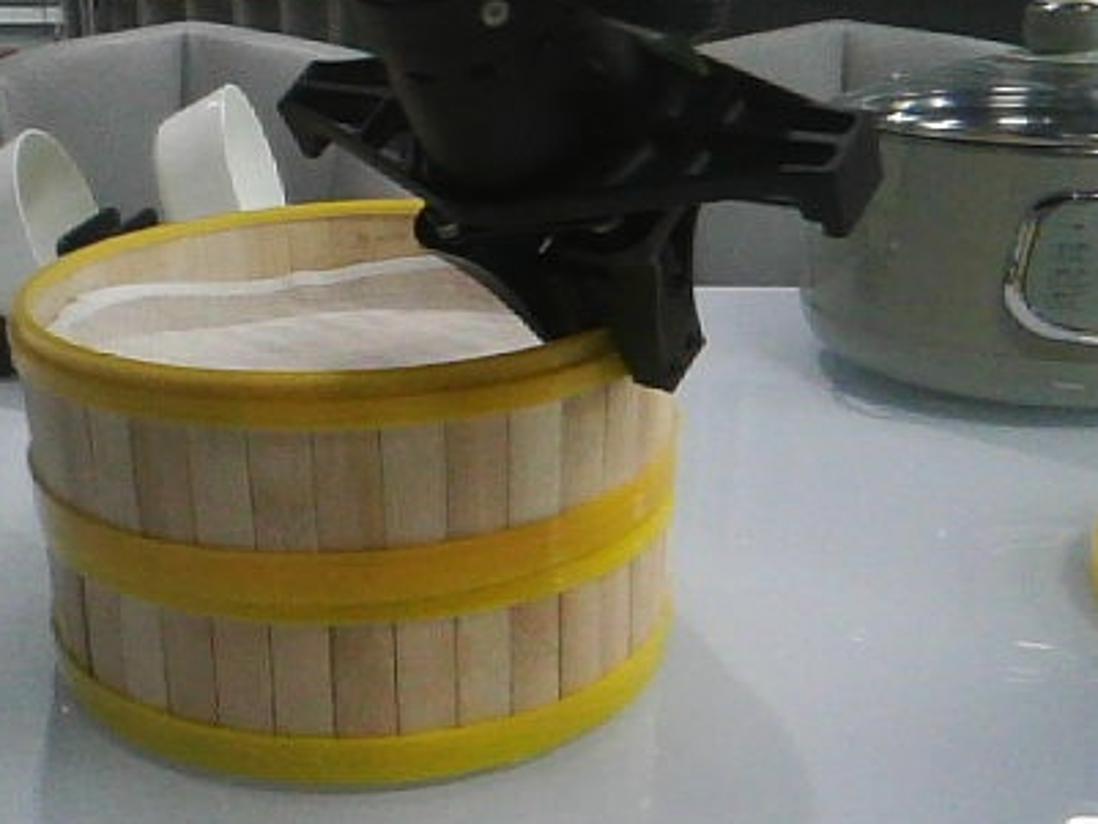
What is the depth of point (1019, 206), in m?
0.64
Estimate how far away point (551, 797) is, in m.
0.40
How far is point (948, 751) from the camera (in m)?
0.42
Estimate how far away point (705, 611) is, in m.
0.51
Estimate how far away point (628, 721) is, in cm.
43.9
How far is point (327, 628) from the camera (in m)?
0.38
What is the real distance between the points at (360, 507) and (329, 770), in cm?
8.4
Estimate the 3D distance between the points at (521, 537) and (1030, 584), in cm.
25.8
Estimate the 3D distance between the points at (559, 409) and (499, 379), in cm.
2.2
